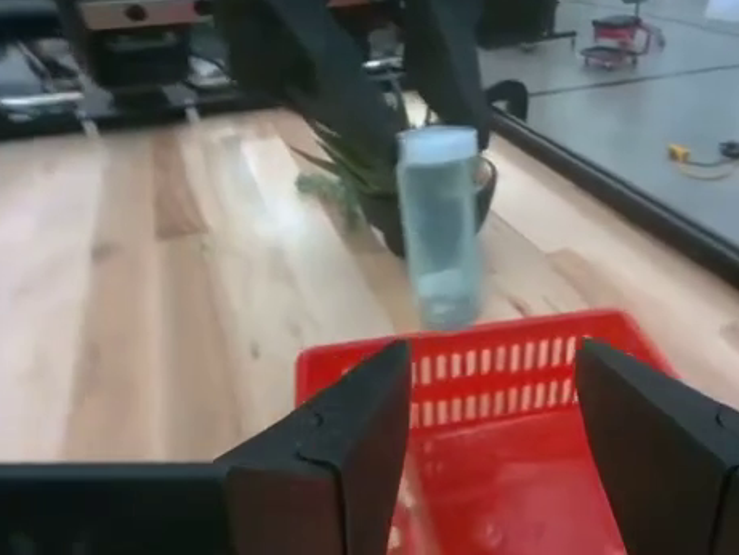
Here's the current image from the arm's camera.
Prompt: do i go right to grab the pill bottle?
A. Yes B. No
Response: B.

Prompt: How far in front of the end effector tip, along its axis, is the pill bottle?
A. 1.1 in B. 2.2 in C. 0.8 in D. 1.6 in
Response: B.

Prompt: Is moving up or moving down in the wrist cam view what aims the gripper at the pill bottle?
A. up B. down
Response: A.

